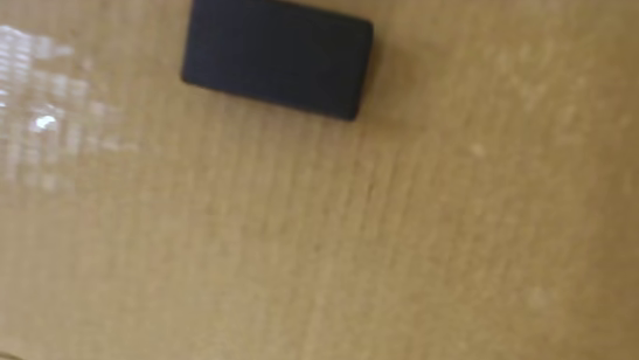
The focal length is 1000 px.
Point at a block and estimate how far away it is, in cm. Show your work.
Location: (277, 52)
Edge pixels: (187, 31), (366, 72)
Size in pixels = √((366 - 187)² + (72 - 31)²) = 184 px
True size ≈ 3.5 cm
Distance = focal length × true size / size in pixels = 1000 × 3.5 / 184 = 19.0 cm
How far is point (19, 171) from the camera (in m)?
0.211
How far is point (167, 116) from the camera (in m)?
0.209
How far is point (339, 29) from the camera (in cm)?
19.2
